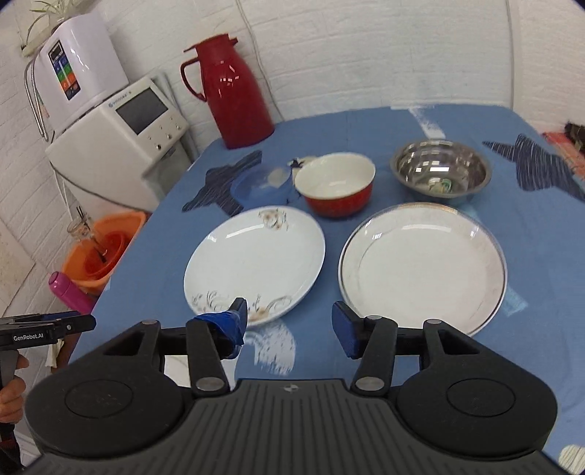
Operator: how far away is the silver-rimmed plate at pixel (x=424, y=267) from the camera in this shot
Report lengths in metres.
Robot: 0.27m.
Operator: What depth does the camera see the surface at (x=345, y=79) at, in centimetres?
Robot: 60cm.
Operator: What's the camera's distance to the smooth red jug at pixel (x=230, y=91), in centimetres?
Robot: 57cm.
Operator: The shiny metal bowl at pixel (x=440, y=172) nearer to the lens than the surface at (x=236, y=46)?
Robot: Yes.
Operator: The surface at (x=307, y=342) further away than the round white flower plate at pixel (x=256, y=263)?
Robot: No.
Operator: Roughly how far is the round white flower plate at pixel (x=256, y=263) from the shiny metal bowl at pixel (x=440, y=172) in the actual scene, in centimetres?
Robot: 30cm.
